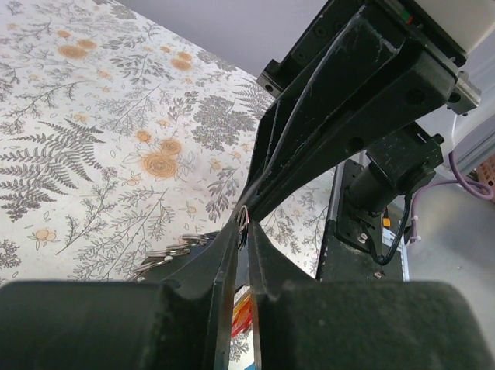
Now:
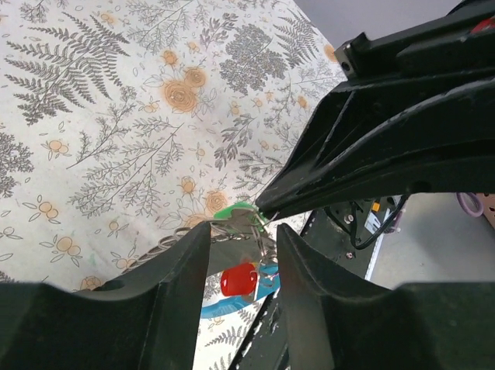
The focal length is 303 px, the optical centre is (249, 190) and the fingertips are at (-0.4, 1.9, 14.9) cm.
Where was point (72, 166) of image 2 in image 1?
[62, 250]
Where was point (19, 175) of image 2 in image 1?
[5, 272]
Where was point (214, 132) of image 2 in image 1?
[200, 189]
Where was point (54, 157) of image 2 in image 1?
[42, 245]
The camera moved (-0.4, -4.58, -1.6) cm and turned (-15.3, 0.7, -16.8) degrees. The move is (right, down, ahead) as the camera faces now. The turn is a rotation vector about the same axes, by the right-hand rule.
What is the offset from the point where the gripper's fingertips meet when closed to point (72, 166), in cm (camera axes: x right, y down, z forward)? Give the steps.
Match in image 1: (62, 250)
Lens distortion: small
Corrected for the turn = (62, 250) rotated by (15.3, -0.7, 16.8) degrees = (58, 112)
Parallax in y = 112 - 166 = -54 px
Pixels from centre = 112 - 190 = -78 px
Depth = (focal length * move down - pixels from centre * move ahead) / parallax = (303 * (-4.58) - (-78) * (-1.6)) / (-54) = (-1387.74 - 124.8) / (-54) = -1512.54 / (-54) = 28.0 cm
Right of the camera = (x - centre x) * depth / focal length = (72 - 249) * 28.0 / 303 = -16.4 cm
Down from the camera = (y - centre y) * depth / focal length = (166 - 190) * 28.0 / 303 = -2.2 cm
Offset = (right, down, depth) - fingertips = (-16.4, -2.2, 28.0) - (-0.4, 1.9, 14.9) = (-16.0, -4.1, 13.1) cm
Is that point where the fingertips would close? no
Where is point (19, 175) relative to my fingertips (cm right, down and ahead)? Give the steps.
Match in image 1: (5, 272)
Lens distortion: small
Corrected for the turn = (5, 272) rotated by (15.3, -0.7, 16.8) degrees = (-2, 117)
Parallax in y = 117 - 175 = -58 px
Pixels from centre = 117 - 190 = -73 px
Depth = (focal length * move down - pixels from centre * move ahead) / parallax = (303 * (-4.58) - (-73) * (-1.6)) / (-58) = (-1387.74 - 116.8) / (-58) = -1504.54 / (-58) = 25.9 cm
Right of the camera: about -19.9 cm
Down from the camera: about -1.3 cm
Offset = (right, down, depth) - fingertips = (-19.9, -1.3, 25.9) - (-0.4, 1.9, 14.9) = (-19.5, -3.2, 11.0) cm
Is that point where the fingertips would close? no
